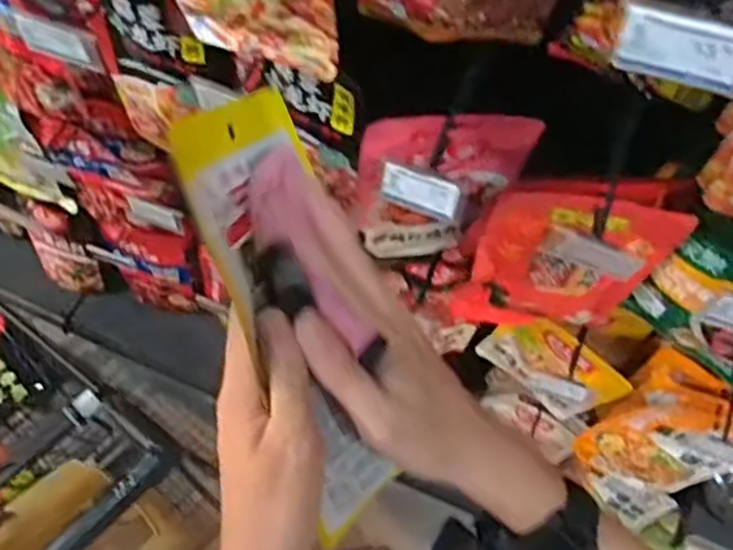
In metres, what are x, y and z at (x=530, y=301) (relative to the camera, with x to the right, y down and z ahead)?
(0.178, 0.033, 0.803)

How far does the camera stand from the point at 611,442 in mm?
1037

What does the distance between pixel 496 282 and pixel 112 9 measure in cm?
48.4

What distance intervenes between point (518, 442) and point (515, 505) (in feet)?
0.111

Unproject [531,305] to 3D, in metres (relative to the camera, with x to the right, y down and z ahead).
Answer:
(0.180, 0.037, 0.808)

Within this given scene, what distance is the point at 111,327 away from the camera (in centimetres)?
156.4

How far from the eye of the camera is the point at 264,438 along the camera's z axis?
0.343m

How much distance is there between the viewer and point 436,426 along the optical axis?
0.380 m

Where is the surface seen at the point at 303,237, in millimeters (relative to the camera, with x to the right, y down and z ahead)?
(-33, -17, 391)

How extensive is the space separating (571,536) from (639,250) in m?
0.386

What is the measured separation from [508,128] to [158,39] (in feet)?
1.220

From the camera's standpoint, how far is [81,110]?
937 millimetres

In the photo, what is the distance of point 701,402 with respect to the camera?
2.975 feet

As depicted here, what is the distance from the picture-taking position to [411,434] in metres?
0.372

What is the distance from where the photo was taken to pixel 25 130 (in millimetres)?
1109

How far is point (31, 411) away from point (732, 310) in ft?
2.567

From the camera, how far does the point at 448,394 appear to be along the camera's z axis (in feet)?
1.282

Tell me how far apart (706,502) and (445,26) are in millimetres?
875
